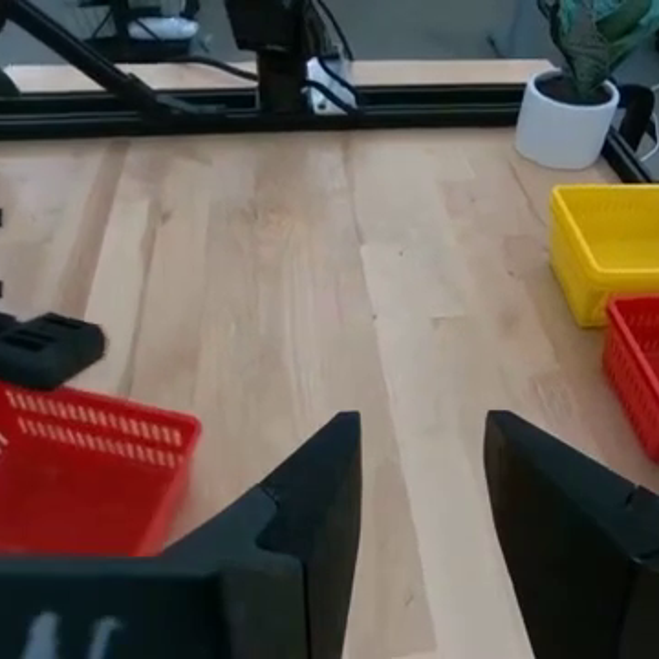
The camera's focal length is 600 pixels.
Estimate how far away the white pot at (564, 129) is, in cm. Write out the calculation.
Physical size ≈ 9.2 cm
Edges: (521, 112), (607, 131)
Size in pixels = √((607 − 521)² + (131 − 112)²) = 88 px
Depth = focal length × physical size ÷ size in pixels = 600 × 9.2 ÷ 88 = 62.7 cm
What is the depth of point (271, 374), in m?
0.445
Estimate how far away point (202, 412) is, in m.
0.419
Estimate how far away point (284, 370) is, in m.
0.447
